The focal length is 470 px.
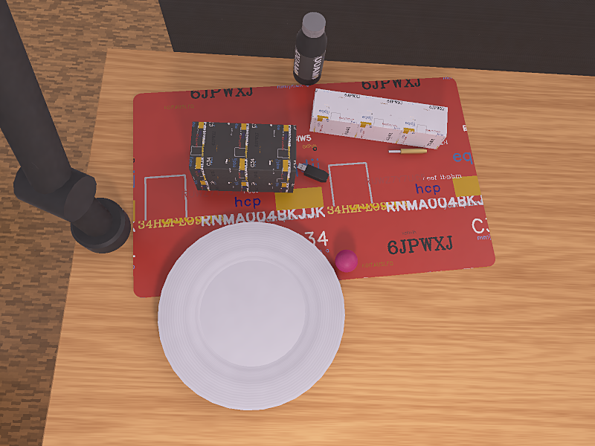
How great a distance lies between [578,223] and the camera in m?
0.679

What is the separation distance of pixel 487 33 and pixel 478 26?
39 millimetres

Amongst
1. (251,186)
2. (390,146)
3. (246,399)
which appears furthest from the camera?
(390,146)

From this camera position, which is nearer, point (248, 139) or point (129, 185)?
point (248, 139)

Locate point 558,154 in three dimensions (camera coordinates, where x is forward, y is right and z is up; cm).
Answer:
(70.9, 39.2, 10.2)

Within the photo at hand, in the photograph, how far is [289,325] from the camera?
1.987 feet

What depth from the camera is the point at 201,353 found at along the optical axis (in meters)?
0.585

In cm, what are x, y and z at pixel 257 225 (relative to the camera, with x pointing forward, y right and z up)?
(63.0, -5.3, -0.3)

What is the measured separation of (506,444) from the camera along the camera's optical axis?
0.587 meters

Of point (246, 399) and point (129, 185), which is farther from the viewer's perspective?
point (129, 185)

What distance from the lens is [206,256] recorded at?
61.7cm

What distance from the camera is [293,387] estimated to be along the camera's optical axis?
57.5cm

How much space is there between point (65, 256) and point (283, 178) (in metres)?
1.199

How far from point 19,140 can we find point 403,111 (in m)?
0.475

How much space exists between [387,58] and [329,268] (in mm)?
790

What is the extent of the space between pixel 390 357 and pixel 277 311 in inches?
6.16

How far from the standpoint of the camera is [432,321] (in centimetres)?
62.5

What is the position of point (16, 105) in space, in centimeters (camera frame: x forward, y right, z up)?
(36.4, -21.7, 9.0)

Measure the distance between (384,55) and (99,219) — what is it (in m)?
0.894

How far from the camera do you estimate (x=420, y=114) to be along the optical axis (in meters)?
0.663

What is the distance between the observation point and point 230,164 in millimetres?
585

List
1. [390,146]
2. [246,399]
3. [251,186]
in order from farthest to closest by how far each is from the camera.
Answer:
[390,146]
[251,186]
[246,399]
